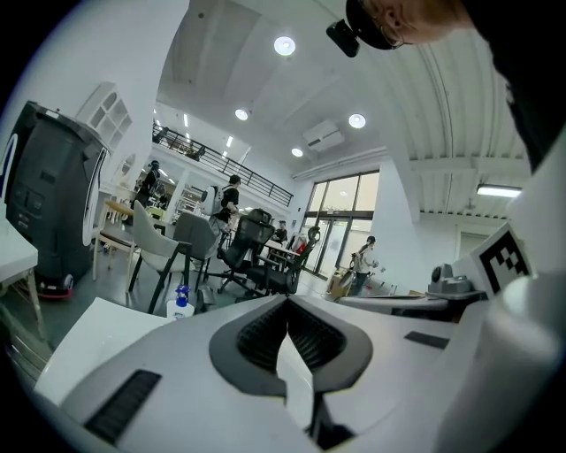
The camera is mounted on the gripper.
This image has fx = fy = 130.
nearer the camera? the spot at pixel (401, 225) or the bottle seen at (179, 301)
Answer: bottle seen at (179, 301)
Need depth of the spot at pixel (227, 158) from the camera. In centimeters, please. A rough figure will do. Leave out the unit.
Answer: 534
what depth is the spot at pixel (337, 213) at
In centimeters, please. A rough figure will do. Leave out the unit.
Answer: 480
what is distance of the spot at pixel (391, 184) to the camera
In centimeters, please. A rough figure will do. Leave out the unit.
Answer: 317
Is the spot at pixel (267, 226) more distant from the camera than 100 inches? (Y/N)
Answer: N
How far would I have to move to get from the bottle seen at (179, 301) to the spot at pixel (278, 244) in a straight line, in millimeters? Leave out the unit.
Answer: 1985
